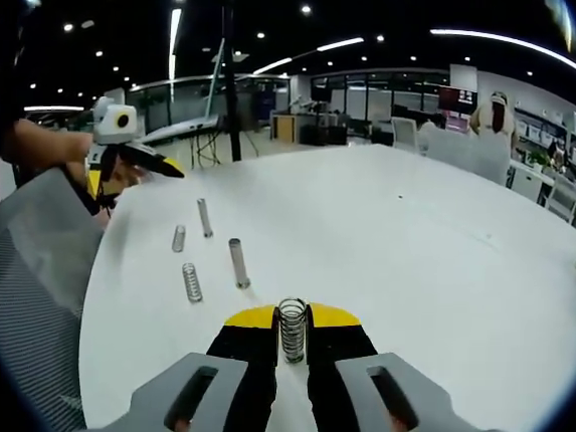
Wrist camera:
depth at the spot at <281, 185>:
48.4 centimeters
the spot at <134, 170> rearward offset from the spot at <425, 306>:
12.3 centimeters
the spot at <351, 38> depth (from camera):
345.4 centimeters
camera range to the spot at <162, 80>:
407.8 centimeters
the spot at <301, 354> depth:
13.5 centimeters
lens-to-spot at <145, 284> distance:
20.4 centimeters
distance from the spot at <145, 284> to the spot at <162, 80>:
621.0 centimeters
